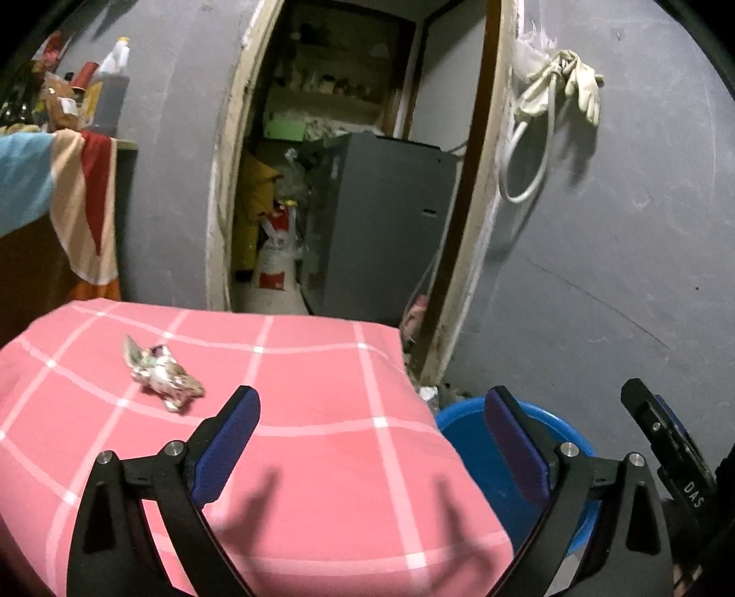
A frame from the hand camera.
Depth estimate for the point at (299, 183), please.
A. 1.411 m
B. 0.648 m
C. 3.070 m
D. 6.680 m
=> A
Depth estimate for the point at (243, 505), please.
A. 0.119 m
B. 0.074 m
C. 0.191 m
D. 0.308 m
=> A
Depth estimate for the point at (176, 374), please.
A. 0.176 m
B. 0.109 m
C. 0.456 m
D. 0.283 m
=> A
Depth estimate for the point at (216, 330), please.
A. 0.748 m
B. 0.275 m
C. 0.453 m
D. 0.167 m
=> B
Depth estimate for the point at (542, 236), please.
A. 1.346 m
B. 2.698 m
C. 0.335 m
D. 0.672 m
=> D
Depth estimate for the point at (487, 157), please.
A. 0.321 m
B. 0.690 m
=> B
